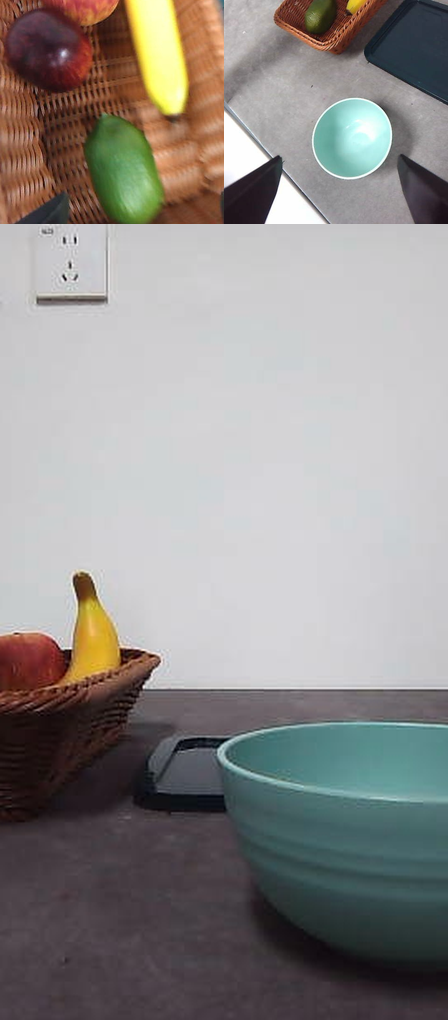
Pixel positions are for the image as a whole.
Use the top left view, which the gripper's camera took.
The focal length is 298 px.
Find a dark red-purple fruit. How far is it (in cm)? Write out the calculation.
Location: (48, 49)
Opposite edges: (28, 80), (70, 20)
Size in the image = sqrt((70 - 28)^2 + (80 - 20)^2) = 73 px
Physical size: about 5.4 cm
Depth = focal length * physical size / size in the image = 298 * 5.4 / 73 = 22.0 cm
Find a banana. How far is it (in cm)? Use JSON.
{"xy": [156, 42], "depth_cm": 24.4}
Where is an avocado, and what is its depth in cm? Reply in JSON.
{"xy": [124, 170], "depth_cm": 20.9}
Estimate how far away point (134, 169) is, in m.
0.210
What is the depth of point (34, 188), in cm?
23.1
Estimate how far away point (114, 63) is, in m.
0.277
